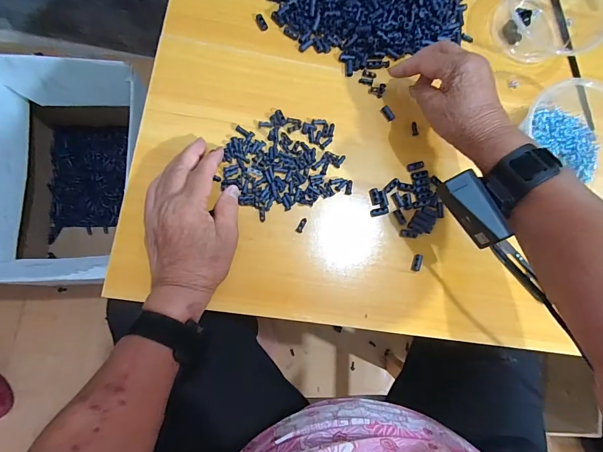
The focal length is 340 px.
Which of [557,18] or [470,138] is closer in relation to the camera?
[470,138]

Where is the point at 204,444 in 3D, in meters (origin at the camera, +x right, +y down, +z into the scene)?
(-0.096, 0.218, 0.342)

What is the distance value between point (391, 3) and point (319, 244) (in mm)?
313

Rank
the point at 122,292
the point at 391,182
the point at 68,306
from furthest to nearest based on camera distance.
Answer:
1. the point at 68,306
2. the point at 391,182
3. the point at 122,292

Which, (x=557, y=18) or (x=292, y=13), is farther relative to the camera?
(x=557, y=18)

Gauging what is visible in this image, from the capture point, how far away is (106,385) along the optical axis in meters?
0.25

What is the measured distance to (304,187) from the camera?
386 millimetres

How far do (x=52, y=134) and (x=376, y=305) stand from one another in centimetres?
89.3

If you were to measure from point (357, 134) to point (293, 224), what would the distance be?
0.13 m

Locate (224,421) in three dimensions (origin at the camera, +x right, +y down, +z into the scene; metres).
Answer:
(-0.079, 0.202, 0.354)

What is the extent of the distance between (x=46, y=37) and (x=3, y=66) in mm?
402

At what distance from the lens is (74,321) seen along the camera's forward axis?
0.82 m

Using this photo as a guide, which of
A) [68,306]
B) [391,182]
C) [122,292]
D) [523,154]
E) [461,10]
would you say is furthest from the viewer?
[68,306]

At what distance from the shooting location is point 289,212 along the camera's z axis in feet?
1.25

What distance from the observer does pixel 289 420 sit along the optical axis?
35.4 centimetres

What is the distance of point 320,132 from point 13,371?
2.833 ft

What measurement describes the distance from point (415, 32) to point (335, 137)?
17.0 centimetres

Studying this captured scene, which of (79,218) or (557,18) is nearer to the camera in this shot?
(557,18)

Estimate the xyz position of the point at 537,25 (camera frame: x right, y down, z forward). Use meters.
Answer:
(0.317, -0.269, 0.462)

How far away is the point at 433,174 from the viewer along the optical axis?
0.41 m

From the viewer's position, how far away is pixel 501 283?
15.67 inches

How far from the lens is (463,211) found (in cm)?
31.4

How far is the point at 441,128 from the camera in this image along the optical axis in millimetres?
345
